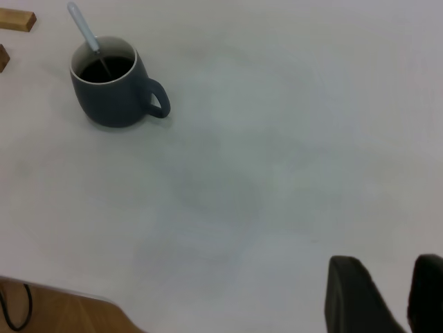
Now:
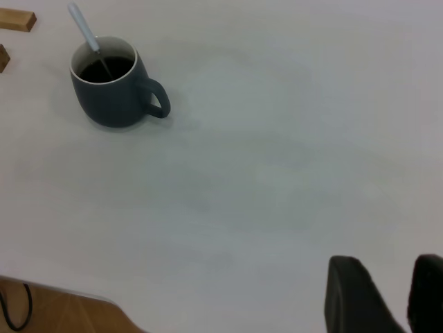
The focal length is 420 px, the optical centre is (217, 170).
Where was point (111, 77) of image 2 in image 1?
[110, 77]
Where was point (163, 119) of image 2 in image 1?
[162, 119]
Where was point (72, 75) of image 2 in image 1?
[72, 75]
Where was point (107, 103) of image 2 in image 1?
[107, 102]
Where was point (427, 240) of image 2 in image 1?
[427, 240]
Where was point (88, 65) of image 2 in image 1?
[88, 65]
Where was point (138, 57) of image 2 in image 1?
[138, 57]
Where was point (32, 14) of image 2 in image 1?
[32, 14]
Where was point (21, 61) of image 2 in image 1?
[20, 61]
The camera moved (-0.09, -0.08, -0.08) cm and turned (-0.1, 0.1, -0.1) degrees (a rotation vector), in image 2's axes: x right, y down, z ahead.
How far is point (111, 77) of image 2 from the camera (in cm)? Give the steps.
In image 1: (110, 77)
Lens distortion: small
Corrected for the turn = (110, 77) rotated by (0.1, -0.1, 0.1) degrees = (109, 76)
Parallax in x = 109 − 111 = -2 px, too small to triangulate
Depth by eye ≈ 55.0 cm
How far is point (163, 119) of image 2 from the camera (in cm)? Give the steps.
In image 1: (162, 119)
Lens distortion: small
Corrected for the turn = (162, 119) rotated by (0.1, -0.1, 0.1) degrees = (161, 118)
Parallax in x = 161 − 163 = -2 px, too small to triangulate
Depth by eye ≈ 58.0 cm
